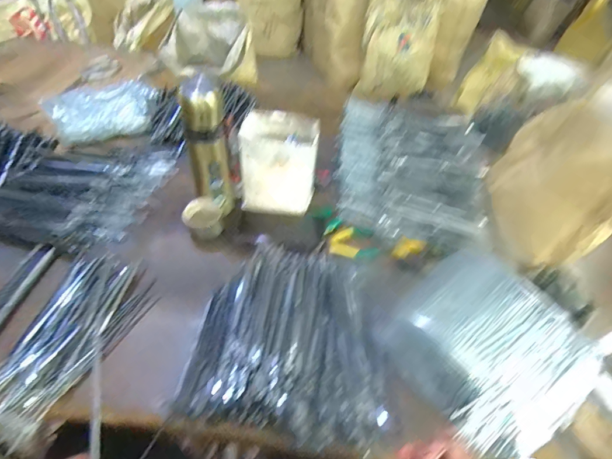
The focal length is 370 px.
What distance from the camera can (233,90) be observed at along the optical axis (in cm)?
90.4

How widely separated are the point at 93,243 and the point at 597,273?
1.97 meters

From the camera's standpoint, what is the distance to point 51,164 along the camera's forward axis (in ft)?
2.29

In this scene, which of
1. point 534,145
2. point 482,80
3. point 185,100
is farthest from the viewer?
point 482,80

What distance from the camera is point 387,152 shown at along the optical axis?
680 millimetres

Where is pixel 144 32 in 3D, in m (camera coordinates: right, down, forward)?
(-0.558, -0.680, 1.285)

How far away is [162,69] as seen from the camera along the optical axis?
105.3 centimetres

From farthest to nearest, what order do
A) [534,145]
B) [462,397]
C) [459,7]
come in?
1. [459,7]
2. [534,145]
3. [462,397]

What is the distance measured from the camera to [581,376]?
458 millimetres

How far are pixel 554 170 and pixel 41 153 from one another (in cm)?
118.4

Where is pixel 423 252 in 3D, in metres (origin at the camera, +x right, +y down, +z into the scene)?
(0.200, 0.039, 0.633)

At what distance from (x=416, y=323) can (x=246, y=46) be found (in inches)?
47.24

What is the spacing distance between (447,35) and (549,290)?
6.009 ft

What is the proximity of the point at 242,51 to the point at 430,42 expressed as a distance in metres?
1.22

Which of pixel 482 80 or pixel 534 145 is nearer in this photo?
pixel 534 145

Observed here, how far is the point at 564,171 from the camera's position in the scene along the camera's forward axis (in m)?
0.95

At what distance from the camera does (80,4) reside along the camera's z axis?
50.71 inches

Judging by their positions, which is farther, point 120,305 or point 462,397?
point 120,305

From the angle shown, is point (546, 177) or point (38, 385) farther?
point (546, 177)

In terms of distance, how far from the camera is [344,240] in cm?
64.7

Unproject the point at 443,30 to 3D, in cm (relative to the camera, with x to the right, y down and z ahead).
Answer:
(85.0, -123.2, 229.0)

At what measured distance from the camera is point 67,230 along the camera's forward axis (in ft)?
1.93

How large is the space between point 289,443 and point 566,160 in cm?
95.2
